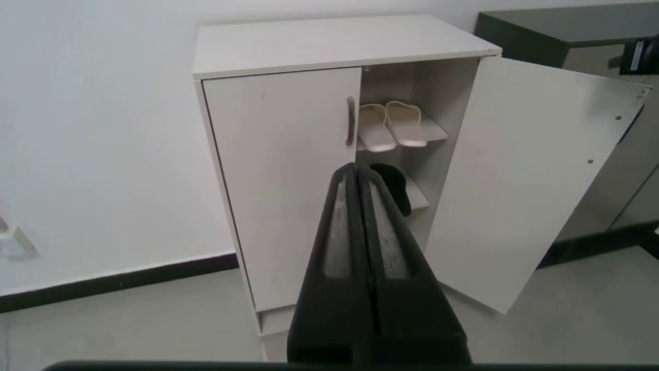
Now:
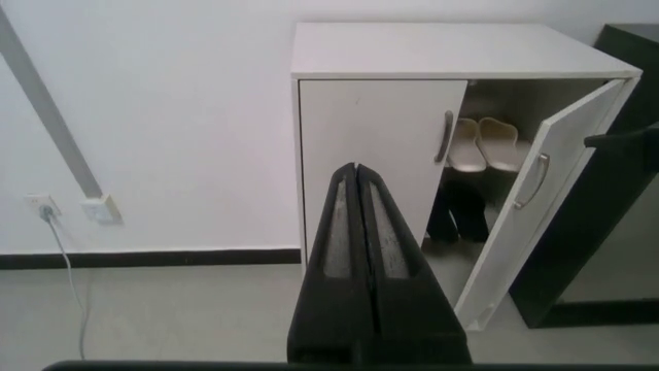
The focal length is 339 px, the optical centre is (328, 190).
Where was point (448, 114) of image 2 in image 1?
[350, 100]
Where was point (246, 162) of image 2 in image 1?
[170, 171]
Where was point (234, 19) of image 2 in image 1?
[132, 26]
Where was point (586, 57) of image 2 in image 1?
[460, 39]
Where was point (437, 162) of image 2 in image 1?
[348, 146]
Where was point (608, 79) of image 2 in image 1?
[478, 57]
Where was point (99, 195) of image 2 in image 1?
[4, 228]
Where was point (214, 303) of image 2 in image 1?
[158, 322]
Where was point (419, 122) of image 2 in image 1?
[325, 110]
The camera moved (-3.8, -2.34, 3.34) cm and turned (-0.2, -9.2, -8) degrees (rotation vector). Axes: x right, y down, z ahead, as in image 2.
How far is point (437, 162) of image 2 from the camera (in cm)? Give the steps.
Match in image 1: (348, 146)
Lens distortion: small
Corrected for the turn = (348, 146) rotated by (0.2, 9.2, 8) degrees = (410, 151)
Parallax in x = 410 - 437 = -27 px
Pixels from centre = 410 - 328 = 82 px
Depth = (focal length × move right - pixels from centre × move ahead) / parallax = (339 × (-3.8) - 82 × 3.34) / (-27) = (-1288.2 - 273.88) / (-27) = -1562.08 / (-27) = 57.9 cm
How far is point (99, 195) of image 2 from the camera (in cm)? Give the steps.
Match in image 1: (4, 228)
Lens distortion: small
Corrected for the turn = (4, 228) rotated by (0.2, 9.2, 8) degrees = (93, 186)
Parallax in y = 186 - 195 = -9 px, too small to triangulate
Estimated depth ≈ 93.1 cm
